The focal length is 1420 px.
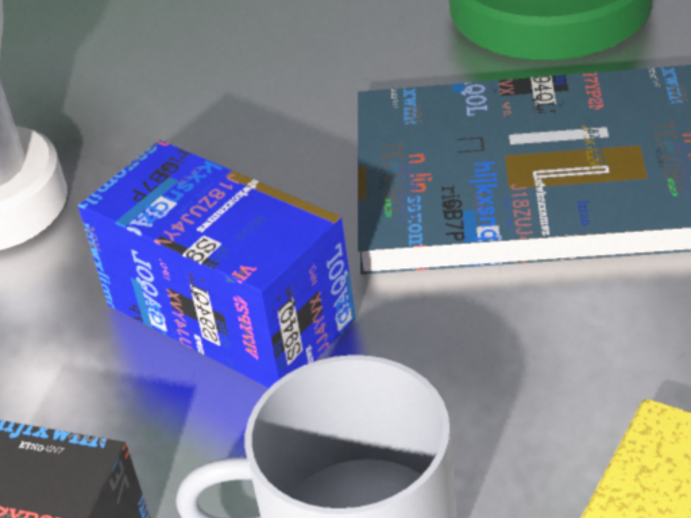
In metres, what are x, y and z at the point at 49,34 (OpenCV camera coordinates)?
(-0.217, -0.165, 1.034)

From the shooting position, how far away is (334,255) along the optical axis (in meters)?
0.742

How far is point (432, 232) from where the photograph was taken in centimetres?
80.5

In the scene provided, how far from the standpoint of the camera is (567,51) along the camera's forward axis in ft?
3.070

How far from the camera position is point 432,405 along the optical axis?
64.4 cm

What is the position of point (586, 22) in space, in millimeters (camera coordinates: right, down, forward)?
(157, -154, 922)

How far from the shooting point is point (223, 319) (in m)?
0.740

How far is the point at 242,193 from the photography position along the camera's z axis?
2.478 ft

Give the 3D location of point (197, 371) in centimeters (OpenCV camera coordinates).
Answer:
(-8.0, 6.1, 77.0)

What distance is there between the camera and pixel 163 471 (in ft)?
2.367

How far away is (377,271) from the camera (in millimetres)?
812

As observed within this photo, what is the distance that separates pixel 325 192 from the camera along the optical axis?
0.870 metres
